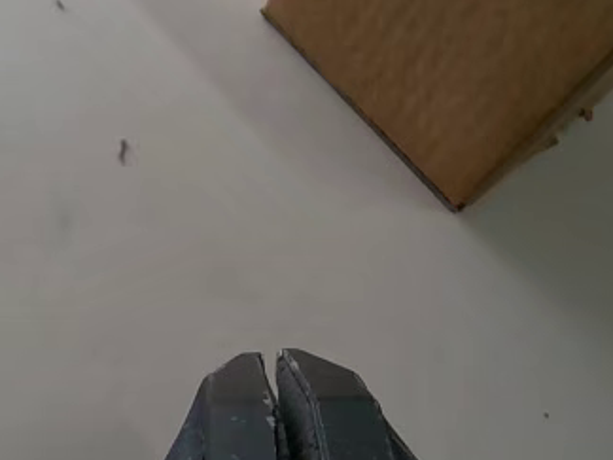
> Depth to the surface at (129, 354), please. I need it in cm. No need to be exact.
12 cm
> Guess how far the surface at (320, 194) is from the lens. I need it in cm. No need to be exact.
16 cm
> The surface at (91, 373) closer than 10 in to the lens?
yes
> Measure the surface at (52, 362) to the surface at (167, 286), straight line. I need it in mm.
25 mm
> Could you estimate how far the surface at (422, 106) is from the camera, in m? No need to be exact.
0.17 m
